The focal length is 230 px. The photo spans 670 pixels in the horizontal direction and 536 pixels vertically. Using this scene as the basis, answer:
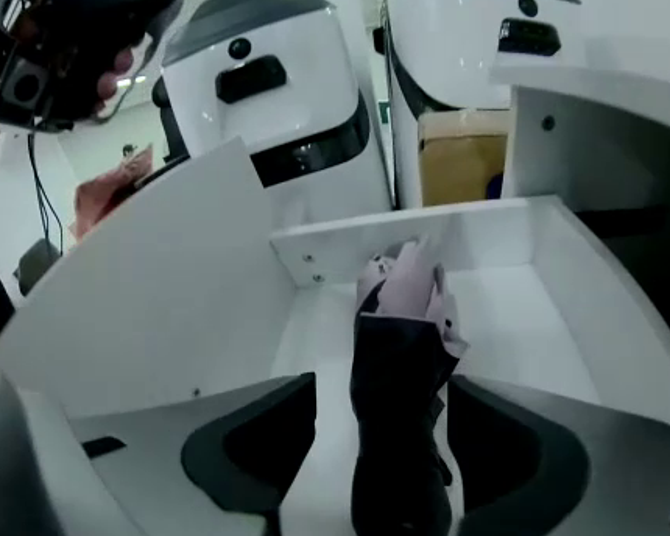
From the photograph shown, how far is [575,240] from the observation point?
0.14 meters

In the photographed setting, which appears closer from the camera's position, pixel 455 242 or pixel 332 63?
pixel 455 242

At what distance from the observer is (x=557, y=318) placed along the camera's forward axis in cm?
16.1

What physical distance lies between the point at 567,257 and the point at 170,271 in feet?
1.02

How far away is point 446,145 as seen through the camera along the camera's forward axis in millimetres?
285

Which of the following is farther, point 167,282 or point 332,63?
point 332,63

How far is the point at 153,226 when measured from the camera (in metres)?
0.14

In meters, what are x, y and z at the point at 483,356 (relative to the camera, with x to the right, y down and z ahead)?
(0.123, 0.076, 0.167)

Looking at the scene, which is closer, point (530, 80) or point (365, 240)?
point (530, 80)

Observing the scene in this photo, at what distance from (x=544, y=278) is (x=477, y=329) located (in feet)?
0.32

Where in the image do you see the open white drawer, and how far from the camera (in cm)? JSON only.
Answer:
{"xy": [555, 327], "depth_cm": 15.6}

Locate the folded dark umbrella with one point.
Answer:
[396,343]

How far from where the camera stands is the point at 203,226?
0.17 meters

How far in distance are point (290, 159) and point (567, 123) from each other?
600mm

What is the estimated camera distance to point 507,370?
0.15 meters

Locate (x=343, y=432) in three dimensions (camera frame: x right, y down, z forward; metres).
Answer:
(0.003, 0.126, 0.161)

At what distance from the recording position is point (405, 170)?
0.70 metres

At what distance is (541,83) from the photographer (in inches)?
3.16
